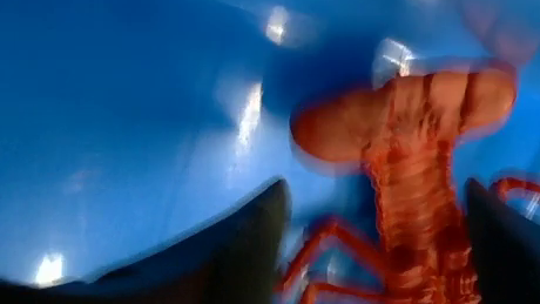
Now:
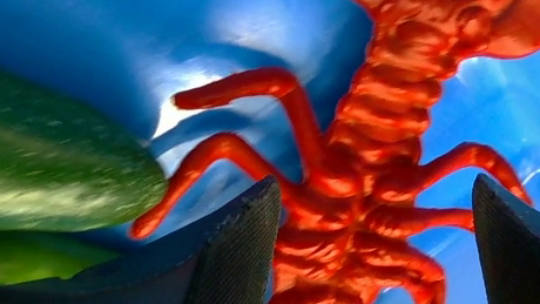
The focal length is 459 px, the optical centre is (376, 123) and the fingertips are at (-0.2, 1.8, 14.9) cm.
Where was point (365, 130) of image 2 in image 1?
[407, 229]
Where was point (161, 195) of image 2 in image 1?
out of view
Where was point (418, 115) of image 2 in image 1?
[442, 192]
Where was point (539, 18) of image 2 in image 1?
[494, 95]
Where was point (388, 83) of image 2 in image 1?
[403, 194]
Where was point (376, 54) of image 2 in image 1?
[381, 182]
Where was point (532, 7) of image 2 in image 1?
[483, 94]
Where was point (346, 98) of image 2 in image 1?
[380, 217]
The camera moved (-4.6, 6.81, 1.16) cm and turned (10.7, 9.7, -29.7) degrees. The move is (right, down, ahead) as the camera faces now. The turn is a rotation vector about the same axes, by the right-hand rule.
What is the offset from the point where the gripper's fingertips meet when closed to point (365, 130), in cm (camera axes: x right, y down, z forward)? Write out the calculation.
In image 1: (407, 229)
Lens distortion: small
Corrected for the turn = (407, 229) rotated by (-10.7, -9.7, 29.7) degrees = (248, 304)
Shift in y = 304 − 130 = 174 px
Pixels from centre = 304 − 123 = 181 px
Depth = (focal length × move down − pixels from centre × move ahead) / shift = (459 × 6.81 − 181 × 1.16) / 174 = (3125.79 − 209.96) / 174 = 2915.83 / 174 = 16.8 cm
Right of the camera = (x − centre x) × depth / focal length = (365 − 376) × 16.8 / 459 = -0.4 cm
Down from the camera = (y − centre y) × depth / focal length = (130 − 123) × 16.8 / 459 = 0.3 cm
Offset = (right, down, depth) − fingertips = (-0.4, 0.3, 16.8) − (-0.2, 1.8, 14.9) = (-0.2, -1.5, 1.9) cm
Between the fingers? no
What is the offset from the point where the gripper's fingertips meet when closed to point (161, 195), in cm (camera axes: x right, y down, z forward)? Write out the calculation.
In image 1: out of view, so can't triangulate
Estimated depth ≈ 15.0 cm
Right of the camera = (x − centre x) × depth / focal length = (161 − 376) × 15.0 / 459 = -7.0 cm
Down from the camera = (y − centre y) × depth / focal length = (195 − 123) × 15.0 / 459 = 2.4 cm
Offset = (right, down, depth) − fingertips = (-7.0, 2.4, 15.0) − (-0.2, 1.8, 14.9) = (-6.8, 0.6, 0.1) cm
Between the fingers? no
